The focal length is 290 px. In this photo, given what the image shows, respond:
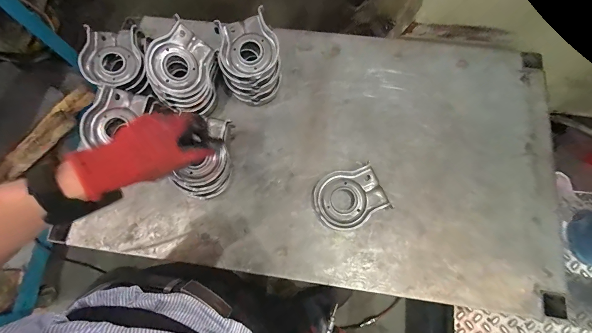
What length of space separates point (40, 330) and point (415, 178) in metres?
0.553

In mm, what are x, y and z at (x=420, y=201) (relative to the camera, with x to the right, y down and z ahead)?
(227, 63, 536)

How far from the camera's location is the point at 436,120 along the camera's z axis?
573 millimetres

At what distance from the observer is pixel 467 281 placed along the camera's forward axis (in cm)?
49.3

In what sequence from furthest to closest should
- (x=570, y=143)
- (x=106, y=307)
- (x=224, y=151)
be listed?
(x=570, y=143) > (x=224, y=151) > (x=106, y=307)

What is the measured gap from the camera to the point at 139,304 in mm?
331

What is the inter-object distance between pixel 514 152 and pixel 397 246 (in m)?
0.285

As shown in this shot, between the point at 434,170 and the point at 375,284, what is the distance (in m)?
0.240

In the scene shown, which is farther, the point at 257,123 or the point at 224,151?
the point at 257,123

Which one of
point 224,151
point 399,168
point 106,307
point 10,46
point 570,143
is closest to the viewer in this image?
point 106,307

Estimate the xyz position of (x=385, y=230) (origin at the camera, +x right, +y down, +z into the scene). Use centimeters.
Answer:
(15.8, 11.3, 52.2)

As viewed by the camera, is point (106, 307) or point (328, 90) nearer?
point (106, 307)

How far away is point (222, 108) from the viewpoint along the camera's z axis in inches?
23.66

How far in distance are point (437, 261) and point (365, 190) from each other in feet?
0.548

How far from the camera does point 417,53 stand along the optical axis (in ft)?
2.020

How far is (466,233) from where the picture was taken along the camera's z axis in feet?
1.747

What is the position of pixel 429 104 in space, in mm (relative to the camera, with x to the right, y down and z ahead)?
(263, -123, 579)

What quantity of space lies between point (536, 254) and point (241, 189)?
1.686 feet

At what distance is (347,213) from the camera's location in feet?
1.707

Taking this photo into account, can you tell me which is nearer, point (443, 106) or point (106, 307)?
point (106, 307)

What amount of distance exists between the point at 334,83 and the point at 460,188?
1.032ft

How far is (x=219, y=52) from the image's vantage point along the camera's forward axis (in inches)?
21.05

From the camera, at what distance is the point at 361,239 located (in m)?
0.520
